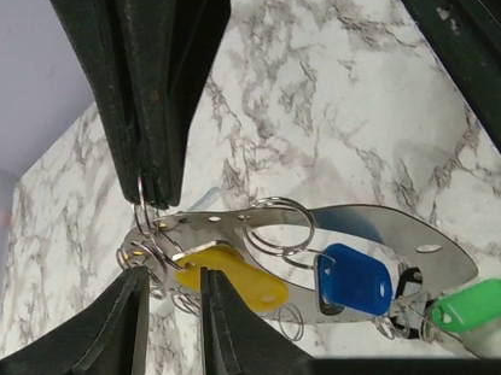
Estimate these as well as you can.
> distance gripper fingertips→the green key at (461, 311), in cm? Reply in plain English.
20.6 centimetres from the fingertips.
